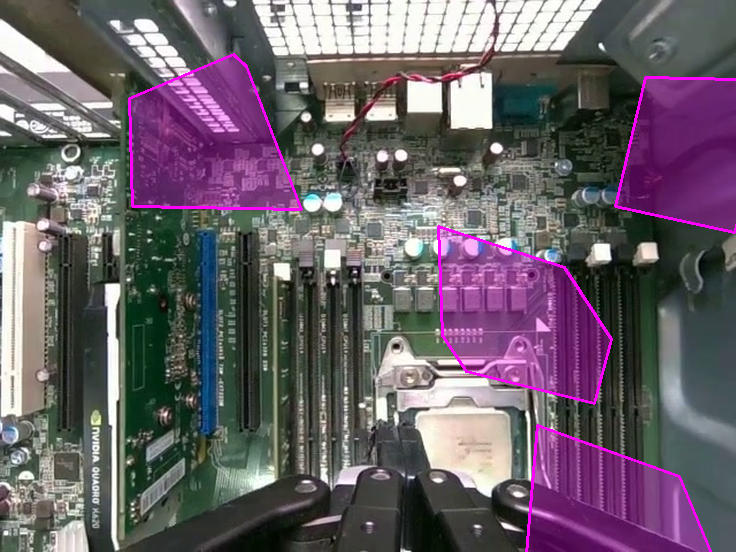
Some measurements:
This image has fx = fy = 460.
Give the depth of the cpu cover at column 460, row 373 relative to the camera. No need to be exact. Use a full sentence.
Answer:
In this image, the depth of the cpu cover at column 460, row 373 is roughly 20 cm.
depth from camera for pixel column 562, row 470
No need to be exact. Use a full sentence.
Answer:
The distance from the camera to pixel column 562, row 470 comes out to 20 cm.
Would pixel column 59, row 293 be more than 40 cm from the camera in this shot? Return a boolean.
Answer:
False
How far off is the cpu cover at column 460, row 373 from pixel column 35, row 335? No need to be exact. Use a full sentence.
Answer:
The vector from pixel column 35, row 335 to the cpu cover at column 460, row 373 has a length of 19 cm.
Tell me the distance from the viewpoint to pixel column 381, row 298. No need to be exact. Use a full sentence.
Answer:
Measured from the camera, pixel column 381, row 298 is 21 cm away.
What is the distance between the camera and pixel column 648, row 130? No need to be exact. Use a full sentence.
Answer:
From where the picture was taken, pixel column 648, row 130 is about 21 cm away.
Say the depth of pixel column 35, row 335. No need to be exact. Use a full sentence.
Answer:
The camera is separated from pixel column 35, row 335 by 20 cm.
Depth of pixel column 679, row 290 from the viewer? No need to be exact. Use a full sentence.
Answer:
The distance from the camera to pixel column 679, row 290 is 20 cm.
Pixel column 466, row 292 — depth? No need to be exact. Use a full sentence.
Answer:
Seen from the camera, pixel column 466, row 292 lies at a depth of 20 cm.
